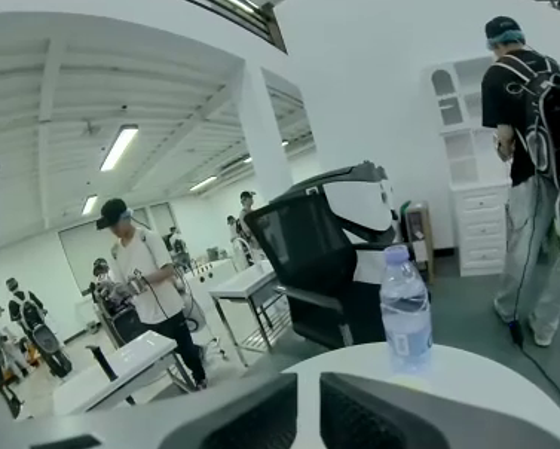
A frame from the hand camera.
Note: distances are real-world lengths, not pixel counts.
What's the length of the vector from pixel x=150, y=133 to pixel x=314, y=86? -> I get 7.7 feet.
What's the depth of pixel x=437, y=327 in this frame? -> 3.6 feet from the camera.
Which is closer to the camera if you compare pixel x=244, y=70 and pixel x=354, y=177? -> Pixel x=354, y=177.
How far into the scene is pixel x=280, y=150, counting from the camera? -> 6.5 feet or so.
